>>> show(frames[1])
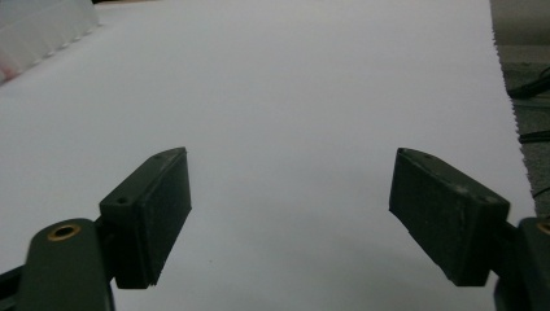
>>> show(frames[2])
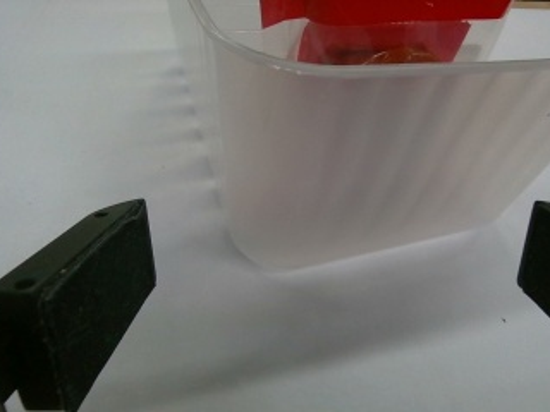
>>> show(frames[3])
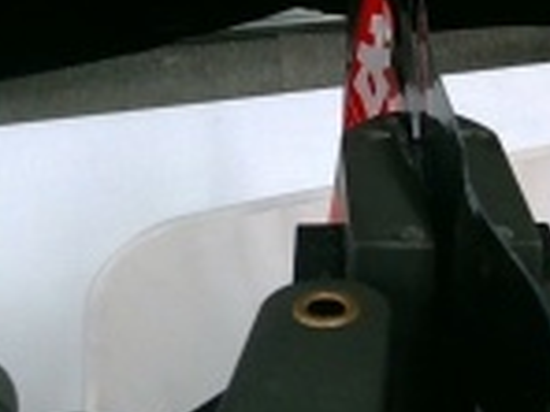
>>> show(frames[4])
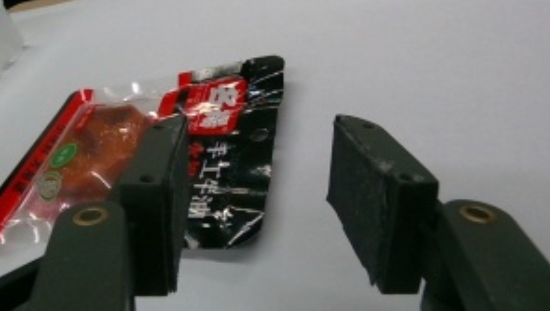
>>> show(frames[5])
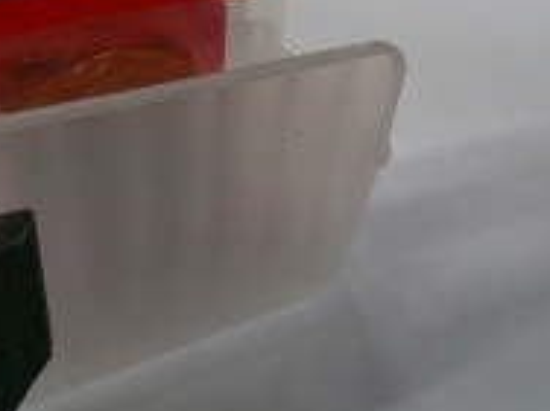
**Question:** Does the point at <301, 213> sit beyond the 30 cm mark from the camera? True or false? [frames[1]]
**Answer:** False.

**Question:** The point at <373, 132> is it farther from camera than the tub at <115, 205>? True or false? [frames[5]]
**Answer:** True.

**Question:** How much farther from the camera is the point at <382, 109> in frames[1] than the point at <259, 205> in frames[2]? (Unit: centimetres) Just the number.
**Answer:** 6.2

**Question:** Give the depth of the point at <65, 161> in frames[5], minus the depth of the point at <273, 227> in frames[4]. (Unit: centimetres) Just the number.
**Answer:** -5.4

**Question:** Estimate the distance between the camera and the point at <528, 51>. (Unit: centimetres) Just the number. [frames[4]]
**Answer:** 19.5

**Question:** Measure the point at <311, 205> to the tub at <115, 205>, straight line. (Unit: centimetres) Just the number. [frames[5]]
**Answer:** 5.2

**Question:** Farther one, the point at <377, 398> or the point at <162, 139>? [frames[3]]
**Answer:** point at <162, 139>

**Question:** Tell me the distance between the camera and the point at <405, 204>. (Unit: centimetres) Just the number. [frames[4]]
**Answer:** 7.7

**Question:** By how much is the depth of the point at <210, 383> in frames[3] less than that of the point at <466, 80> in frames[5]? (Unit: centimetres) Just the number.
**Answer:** 6.0

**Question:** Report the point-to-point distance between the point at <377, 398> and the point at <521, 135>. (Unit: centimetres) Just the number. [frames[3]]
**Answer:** 31.7

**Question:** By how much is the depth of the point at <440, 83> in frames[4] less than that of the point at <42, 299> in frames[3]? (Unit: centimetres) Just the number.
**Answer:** 13.0

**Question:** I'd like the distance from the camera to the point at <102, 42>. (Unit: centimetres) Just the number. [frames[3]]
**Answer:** 131.1

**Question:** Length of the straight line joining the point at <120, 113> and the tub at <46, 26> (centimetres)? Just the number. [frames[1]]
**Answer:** 26.3

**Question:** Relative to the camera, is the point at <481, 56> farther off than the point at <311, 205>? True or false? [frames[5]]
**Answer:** True.

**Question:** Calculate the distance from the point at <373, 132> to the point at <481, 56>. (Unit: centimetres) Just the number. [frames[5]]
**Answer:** 21.5

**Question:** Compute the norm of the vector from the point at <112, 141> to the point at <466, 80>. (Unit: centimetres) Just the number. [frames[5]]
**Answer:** 24.2

